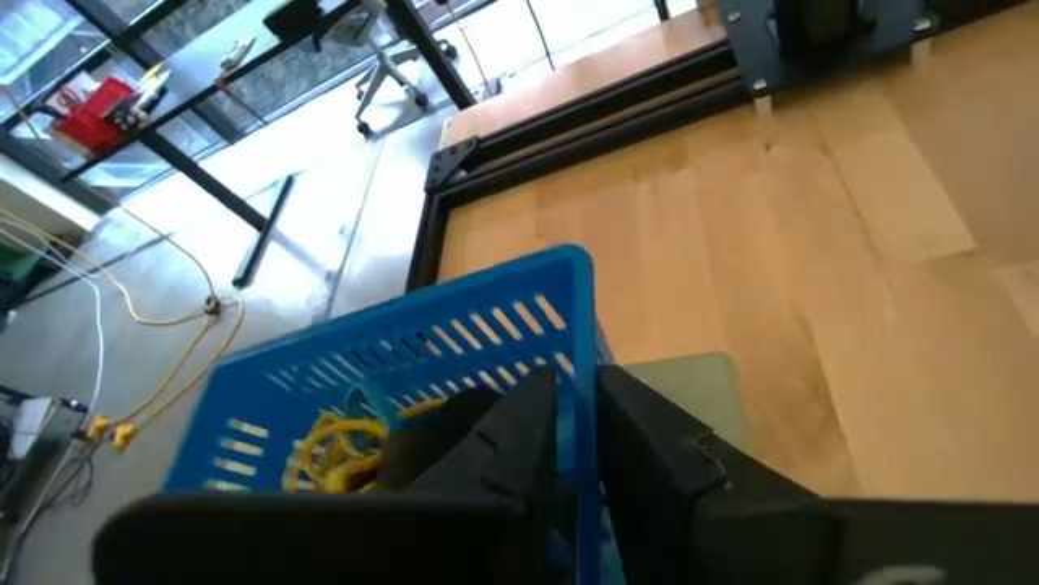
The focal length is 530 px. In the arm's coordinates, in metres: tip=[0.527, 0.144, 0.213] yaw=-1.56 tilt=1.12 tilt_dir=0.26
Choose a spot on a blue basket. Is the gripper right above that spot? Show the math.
Blue basket: pixel (406, 351)
Spot straight below the gripper: below the image
Offset right in the image ≈ -0.062 m
Offset up in the image ≈ 0.040 m
Image right, in the arm's axes = (cos(yaw), sin(yaw)) = (cos(-1.56), sin(-1.56)) = (0.011, -1.000)
Image up, in the arm's axes = (-sin(yaw), cos(yaw)) = (1.000, 0.011)
Move = offset right × image right + offset up × image up = -0.062 × (0.011, -1.000) + 0.040 × (1.000, 0.011) = (0.039, 0.062) m
New position = tip + move = (0.527, 0.144) + (0.039, 0.062) = (0.566, 0.206) m
Length of the move = √(0.039² + 0.062²) = 0.073 m
Lined up (within 0.02 m)? 0.073 ≥ 0.02, so no
